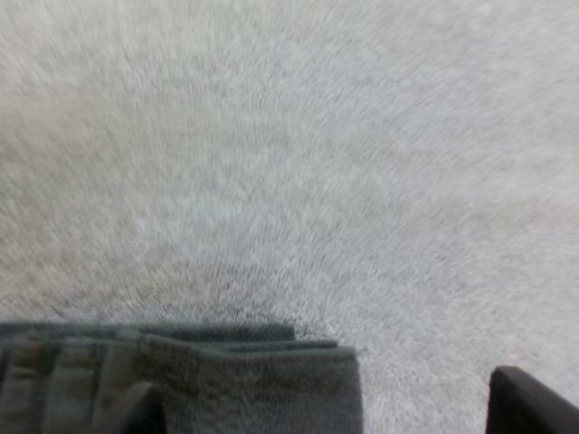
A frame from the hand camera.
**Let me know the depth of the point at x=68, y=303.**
21.9 cm.

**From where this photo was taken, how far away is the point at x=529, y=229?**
26.3 cm.

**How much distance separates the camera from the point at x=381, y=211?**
25.4 cm.

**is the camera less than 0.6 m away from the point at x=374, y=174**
Yes.

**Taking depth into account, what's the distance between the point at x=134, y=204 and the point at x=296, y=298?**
7.9 cm.

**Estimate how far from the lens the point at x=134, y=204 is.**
23.4 cm.

